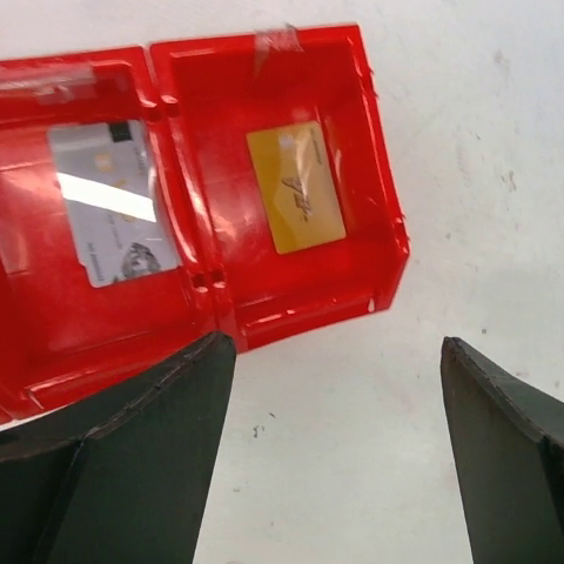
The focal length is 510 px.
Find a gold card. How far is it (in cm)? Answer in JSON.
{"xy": [287, 147], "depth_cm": 36.1}
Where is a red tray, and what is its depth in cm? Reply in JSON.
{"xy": [7, 340], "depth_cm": 28.1}
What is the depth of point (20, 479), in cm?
5.6
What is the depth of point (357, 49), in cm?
29.4
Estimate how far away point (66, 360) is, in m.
0.311
